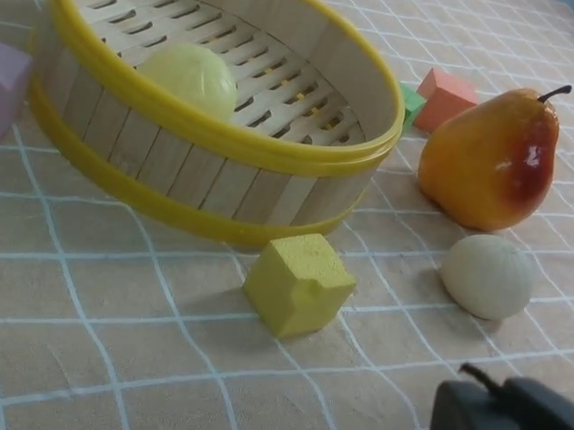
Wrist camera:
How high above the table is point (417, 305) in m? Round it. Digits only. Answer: 0.00
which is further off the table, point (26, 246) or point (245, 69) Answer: point (245, 69)
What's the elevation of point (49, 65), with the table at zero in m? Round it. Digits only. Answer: 0.03
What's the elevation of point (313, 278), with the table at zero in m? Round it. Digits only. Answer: 0.03
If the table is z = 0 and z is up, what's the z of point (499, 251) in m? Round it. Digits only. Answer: 0.04
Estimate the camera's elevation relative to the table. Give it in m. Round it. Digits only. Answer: 0.26
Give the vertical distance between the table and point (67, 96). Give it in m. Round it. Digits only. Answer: 0.03
